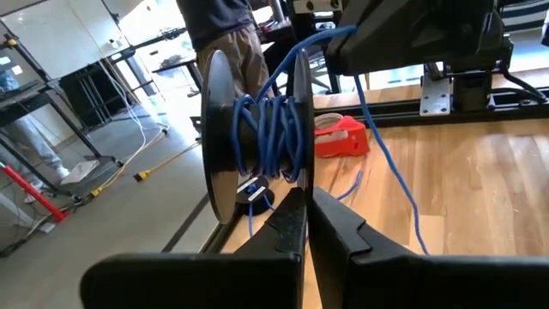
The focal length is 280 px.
Operator: Is the point at (x=513, y=155) more in the foreground than the point at (x=293, y=212)? True or false?
Robot: false
Operator: So which is further, the point at (x=93, y=178) or the spool at (x=253, y=137)? Answer in a sentence.
Robot: Between the point at (x=93, y=178) and the spool at (x=253, y=137), the object deeper in the scene is the point at (x=93, y=178).
Operator: What's the camera's distance to the point at (x=186, y=131), in m? Answer in a sentence.
Robot: The range from the camera to the point at (x=186, y=131) is 3.47 metres.
